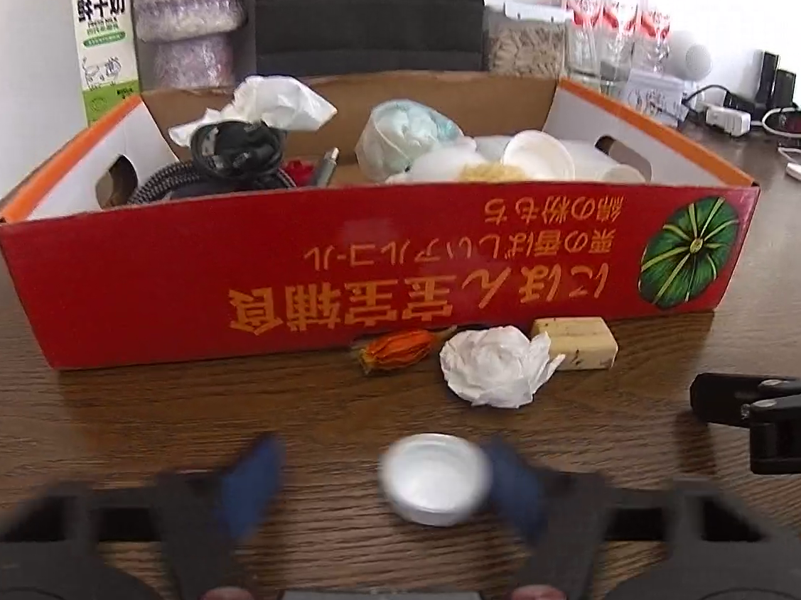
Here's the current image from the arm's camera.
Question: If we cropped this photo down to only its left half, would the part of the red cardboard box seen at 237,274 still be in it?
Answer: Yes

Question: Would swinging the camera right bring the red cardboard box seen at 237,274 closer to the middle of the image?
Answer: No

